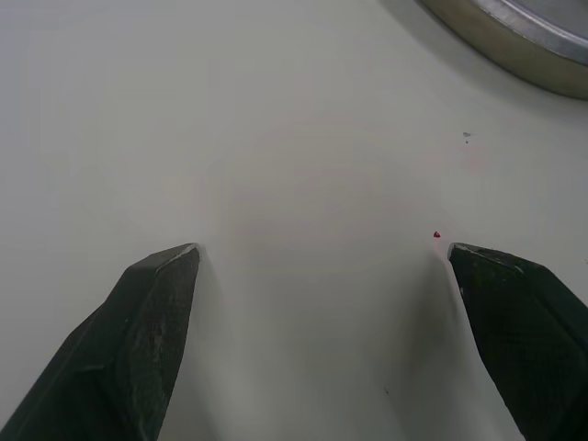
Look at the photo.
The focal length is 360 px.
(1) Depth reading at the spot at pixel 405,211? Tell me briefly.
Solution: It's 113 mm away.
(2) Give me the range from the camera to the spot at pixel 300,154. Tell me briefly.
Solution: I'd say 117 mm.
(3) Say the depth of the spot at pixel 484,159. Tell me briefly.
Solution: Depth: 120 mm.
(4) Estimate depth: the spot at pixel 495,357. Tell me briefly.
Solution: Close to 79 mm.
